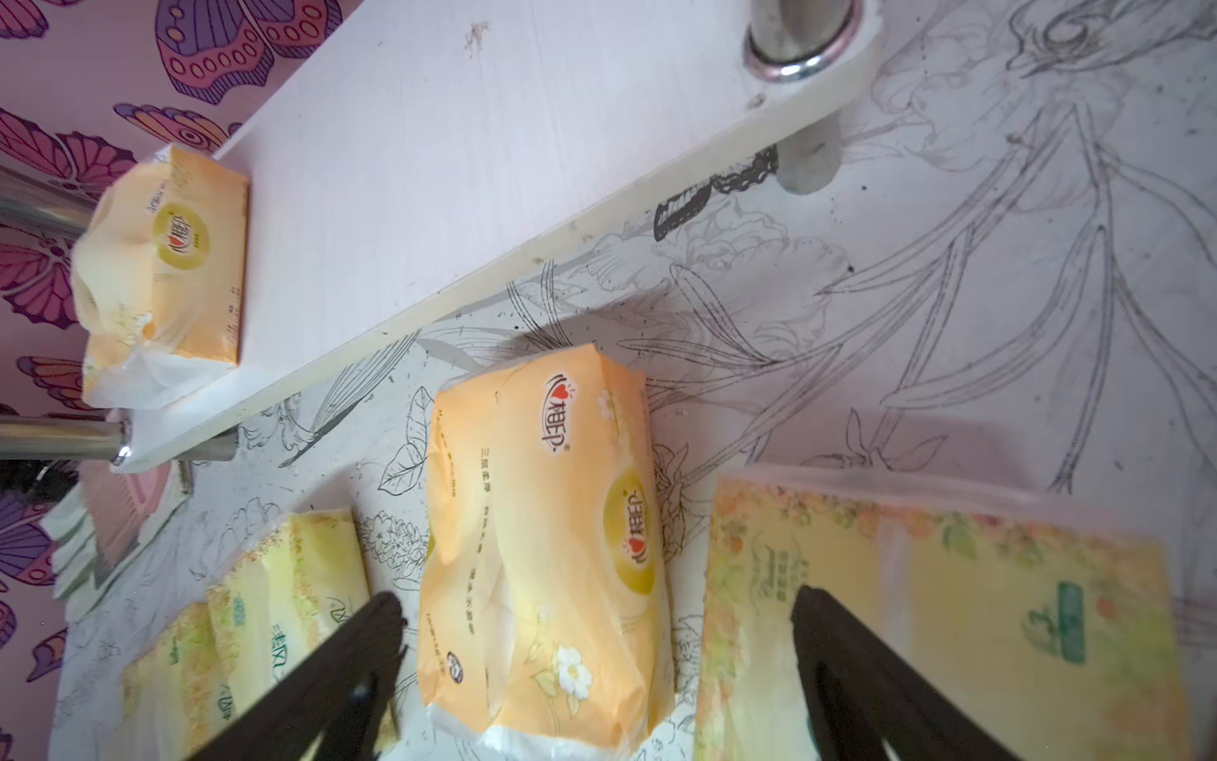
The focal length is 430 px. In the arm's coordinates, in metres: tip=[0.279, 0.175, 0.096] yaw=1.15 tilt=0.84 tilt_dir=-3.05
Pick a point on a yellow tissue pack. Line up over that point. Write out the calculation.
Yellow tissue pack: pixel (542, 598)
Spot straight below the gripper: (708, 559)
Offset right in the picture ≈ -0.050 m
Offset up in the picture ≈ -0.011 m
Picture right, in the arm's axes = (cos(yaw), sin(yaw)) = (cos(1.15), sin(1.15)) = (0.408, 0.913)
Picture up, in the arm's axes = (-sin(yaw), cos(yaw)) = (-0.913, 0.408)
Move = offset right × picture right + offset up × picture up = -0.050 × (0.408, 0.913) + (-0.011) × (-0.913, 0.408) = (-0.010, -0.050) m
Target = tip + move = (0.279, 0.175) + (-0.010, -0.050) = (0.269, 0.125) m
Length of the move = √((-0.010)² + (-0.050)²) = 0.051 m
Lined up to begin with (within 0.02 m)? 0.051 ≥ 0.02, so no
